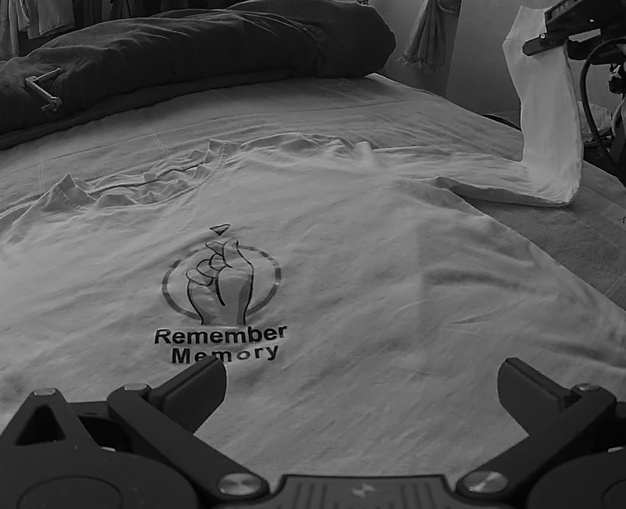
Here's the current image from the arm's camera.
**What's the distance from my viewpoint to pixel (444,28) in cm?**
181.7 cm.

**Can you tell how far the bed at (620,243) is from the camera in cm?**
35.0 cm.

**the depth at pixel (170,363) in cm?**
21.0 cm.

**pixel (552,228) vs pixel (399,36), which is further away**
Pixel (399,36).

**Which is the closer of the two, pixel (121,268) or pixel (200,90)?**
Pixel (121,268).

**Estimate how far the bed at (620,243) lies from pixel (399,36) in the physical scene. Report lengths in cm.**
213.6 cm.

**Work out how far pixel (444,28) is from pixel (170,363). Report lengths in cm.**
212.8 cm.

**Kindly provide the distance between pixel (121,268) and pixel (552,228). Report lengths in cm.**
37.9 cm.

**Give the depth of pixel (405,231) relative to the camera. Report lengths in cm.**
31.8 cm.

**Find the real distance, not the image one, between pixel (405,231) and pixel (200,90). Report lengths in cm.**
56.0 cm.

